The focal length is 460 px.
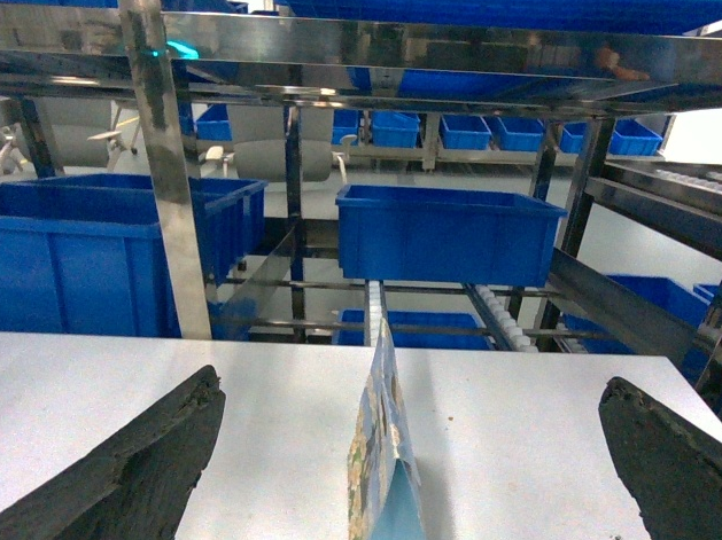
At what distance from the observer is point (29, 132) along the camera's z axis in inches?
45.64

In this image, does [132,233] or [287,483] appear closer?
[287,483]

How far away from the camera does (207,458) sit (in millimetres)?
96

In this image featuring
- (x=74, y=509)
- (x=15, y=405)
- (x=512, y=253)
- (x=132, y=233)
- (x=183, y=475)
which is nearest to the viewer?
(x=74, y=509)

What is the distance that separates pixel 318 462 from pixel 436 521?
4.43 inches

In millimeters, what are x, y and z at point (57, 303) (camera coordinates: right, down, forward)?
(-401, 44, 616)

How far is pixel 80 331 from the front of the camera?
0.632 metres

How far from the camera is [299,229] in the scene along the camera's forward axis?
1.263 m

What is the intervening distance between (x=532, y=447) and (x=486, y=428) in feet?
0.146

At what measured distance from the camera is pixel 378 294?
35.47 inches

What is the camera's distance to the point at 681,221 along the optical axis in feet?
2.631

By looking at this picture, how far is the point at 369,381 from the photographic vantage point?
1.180 feet

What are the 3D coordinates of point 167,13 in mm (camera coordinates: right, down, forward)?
(-165, -219, 399)

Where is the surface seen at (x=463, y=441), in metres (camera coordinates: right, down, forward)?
(0.097, 0.163, 0.430)

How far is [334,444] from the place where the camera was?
0.426m

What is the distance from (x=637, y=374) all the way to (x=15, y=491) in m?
0.625

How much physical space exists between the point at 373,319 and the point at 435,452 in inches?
14.37

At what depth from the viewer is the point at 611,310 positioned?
0.859 meters

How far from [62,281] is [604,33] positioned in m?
0.671

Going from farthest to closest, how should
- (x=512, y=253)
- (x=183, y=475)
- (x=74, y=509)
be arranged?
(x=512, y=253), (x=183, y=475), (x=74, y=509)

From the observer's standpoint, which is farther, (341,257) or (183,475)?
(341,257)

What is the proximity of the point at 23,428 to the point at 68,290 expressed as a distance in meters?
0.224

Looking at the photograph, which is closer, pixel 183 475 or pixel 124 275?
pixel 183 475
